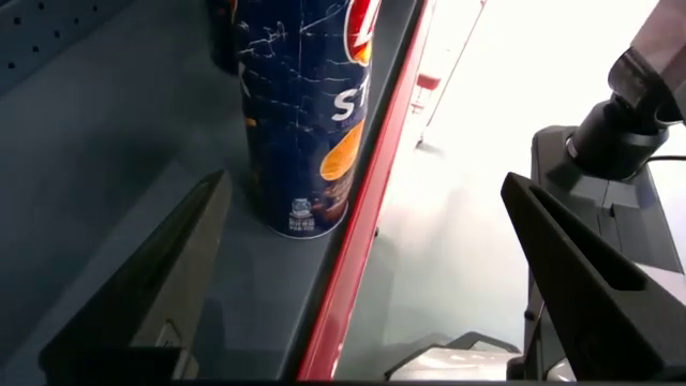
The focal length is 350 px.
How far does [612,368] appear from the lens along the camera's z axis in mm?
76

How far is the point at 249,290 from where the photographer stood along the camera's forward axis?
219 millimetres

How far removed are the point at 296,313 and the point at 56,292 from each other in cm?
14.2

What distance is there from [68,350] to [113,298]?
0.012 m

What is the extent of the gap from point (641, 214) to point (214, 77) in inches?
19.82

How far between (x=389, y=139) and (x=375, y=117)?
24 millimetres

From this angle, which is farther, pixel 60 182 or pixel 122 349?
pixel 60 182

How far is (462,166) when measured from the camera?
5.368 feet

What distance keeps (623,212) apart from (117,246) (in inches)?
20.48

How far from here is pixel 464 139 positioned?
1737 mm

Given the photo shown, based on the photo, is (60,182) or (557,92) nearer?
(60,182)

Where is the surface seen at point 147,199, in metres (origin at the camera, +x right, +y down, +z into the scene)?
(-0.136, 0.001, 0.248)

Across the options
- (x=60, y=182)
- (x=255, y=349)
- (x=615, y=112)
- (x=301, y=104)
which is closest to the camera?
(x=301, y=104)

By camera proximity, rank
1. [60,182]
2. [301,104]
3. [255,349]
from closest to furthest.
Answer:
[301,104] < [255,349] < [60,182]

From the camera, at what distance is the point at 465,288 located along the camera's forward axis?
128.8 centimetres

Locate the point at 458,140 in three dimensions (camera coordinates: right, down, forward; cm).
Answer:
(58.2, -28.2, 172.8)

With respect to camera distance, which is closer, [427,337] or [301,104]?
[301,104]

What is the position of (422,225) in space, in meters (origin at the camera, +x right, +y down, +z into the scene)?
(0.336, 0.112, 1.429)

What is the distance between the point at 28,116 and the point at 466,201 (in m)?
1.485

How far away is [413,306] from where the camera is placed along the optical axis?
1.227 m

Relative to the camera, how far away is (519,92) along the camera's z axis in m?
1.823

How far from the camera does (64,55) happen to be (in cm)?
31.7

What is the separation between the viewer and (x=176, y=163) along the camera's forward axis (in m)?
0.268
